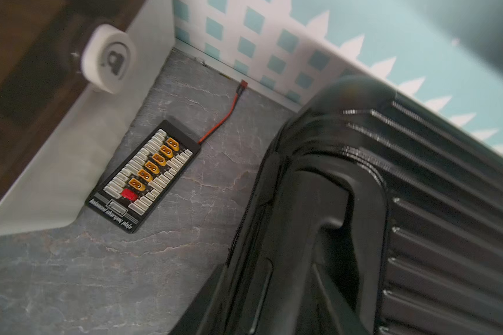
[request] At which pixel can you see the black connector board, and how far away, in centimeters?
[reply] 145,174, 26 cm
